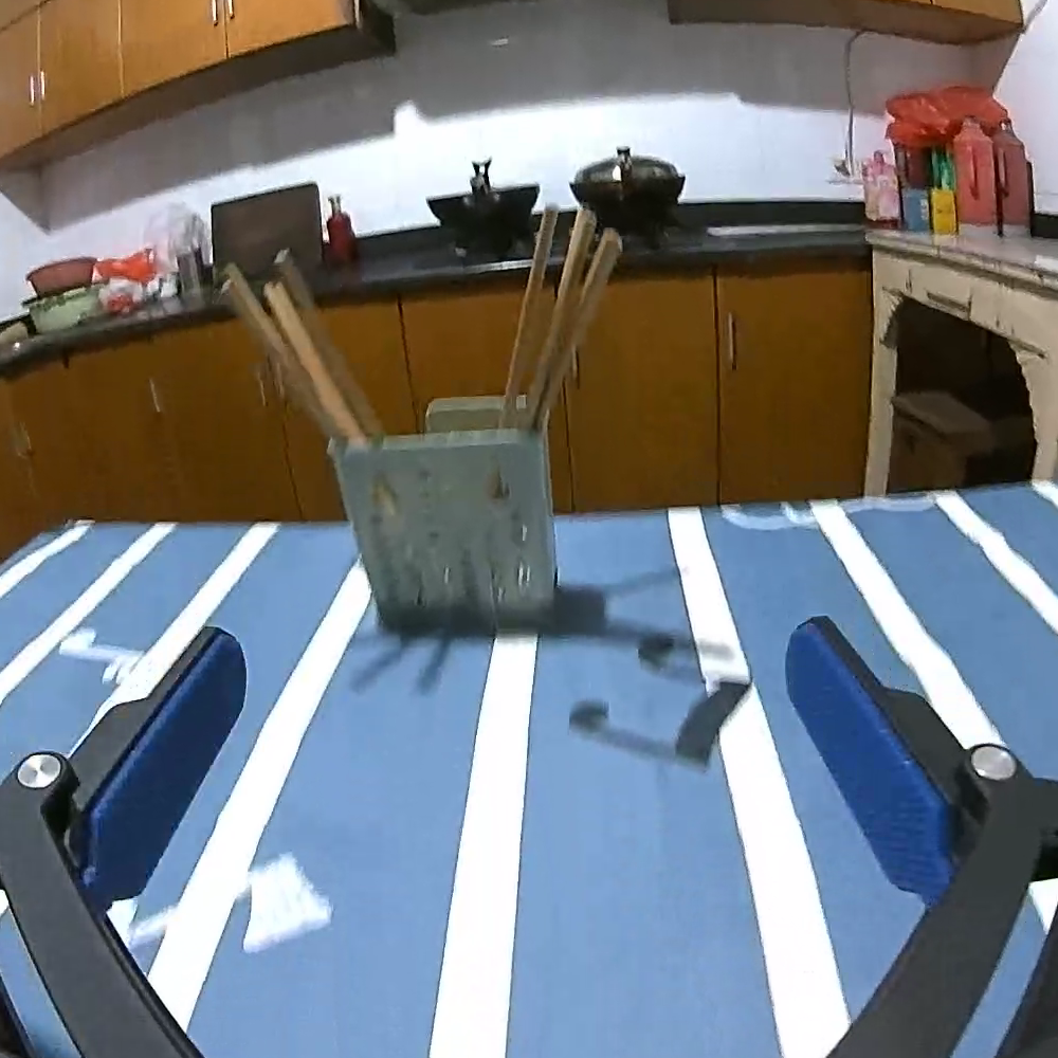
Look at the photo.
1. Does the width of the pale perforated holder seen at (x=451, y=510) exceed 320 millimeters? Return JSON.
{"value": false}
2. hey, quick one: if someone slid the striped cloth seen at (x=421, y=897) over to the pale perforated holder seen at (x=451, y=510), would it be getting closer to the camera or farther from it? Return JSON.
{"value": "farther"}
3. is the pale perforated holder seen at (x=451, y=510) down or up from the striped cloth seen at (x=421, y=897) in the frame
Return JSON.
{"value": "up"}
